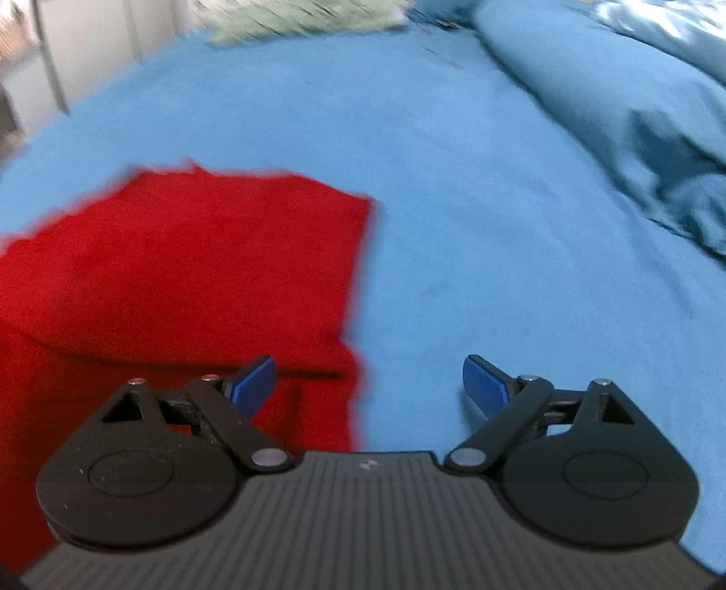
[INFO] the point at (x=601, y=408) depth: 0.073 metres
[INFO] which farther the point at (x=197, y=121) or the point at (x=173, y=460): The point at (x=197, y=121)
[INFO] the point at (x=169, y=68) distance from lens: 0.717 metres
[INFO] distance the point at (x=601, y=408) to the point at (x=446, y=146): 0.326 metres
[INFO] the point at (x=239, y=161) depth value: 0.326 metres
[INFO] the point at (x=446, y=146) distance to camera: 0.339 metres
